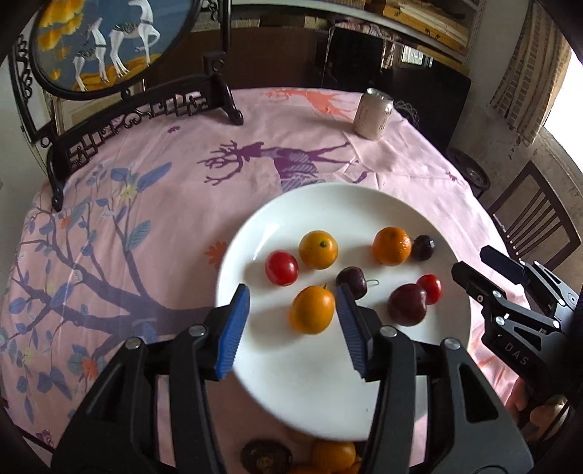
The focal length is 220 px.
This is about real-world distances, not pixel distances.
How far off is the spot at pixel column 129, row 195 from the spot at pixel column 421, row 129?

55.8 inches

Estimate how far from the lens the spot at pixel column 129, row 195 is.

9.5 inches

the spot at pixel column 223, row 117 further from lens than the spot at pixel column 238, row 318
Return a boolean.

true

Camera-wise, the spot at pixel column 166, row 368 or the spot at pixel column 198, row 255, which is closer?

the spot at pixel column 166, row 368

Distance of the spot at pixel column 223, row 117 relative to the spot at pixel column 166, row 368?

16.5 inches

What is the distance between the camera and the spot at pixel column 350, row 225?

9.6 inches

